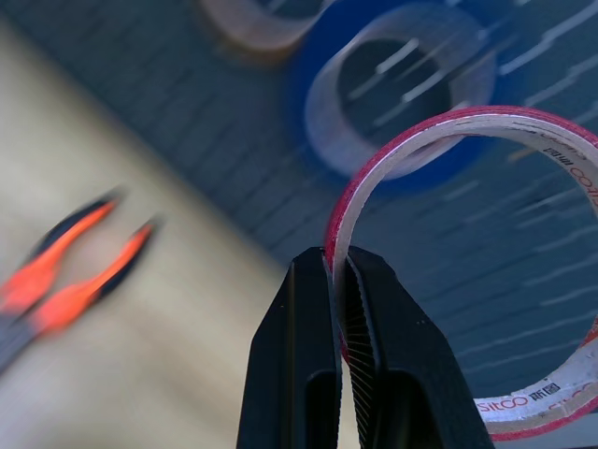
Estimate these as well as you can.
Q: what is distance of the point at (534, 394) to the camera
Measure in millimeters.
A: 94 millimetres.
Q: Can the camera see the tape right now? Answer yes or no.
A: Yes.
